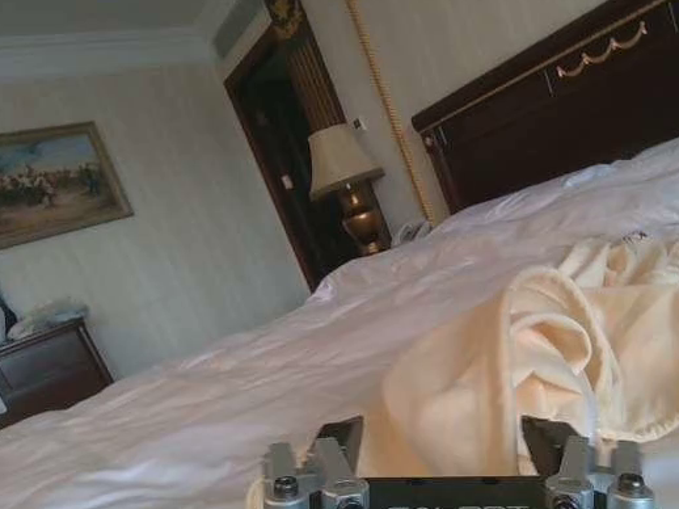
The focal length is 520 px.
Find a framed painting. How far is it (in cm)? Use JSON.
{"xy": [54, 179], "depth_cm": 310.0}
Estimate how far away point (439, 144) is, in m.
2.53
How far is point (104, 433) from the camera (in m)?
0.91
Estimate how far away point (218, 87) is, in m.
3.80
